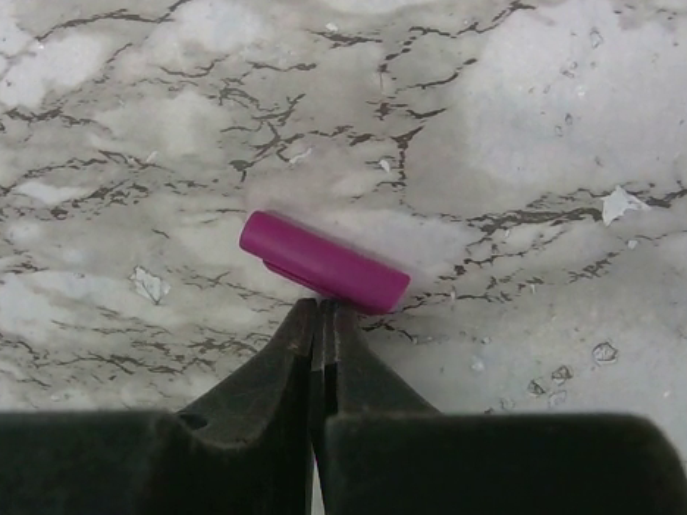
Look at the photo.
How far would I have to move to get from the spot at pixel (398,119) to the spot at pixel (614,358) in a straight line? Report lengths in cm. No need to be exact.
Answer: Around 8 cm.
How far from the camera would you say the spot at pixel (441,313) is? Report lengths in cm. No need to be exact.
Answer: Its depth is about 15 cm.
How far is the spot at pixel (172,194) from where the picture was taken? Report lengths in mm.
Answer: That's 152 mm.
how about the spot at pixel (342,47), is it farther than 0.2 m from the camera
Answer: Nope
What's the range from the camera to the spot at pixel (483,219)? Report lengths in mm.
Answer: About 141 mm.
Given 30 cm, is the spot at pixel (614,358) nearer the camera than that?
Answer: Yep
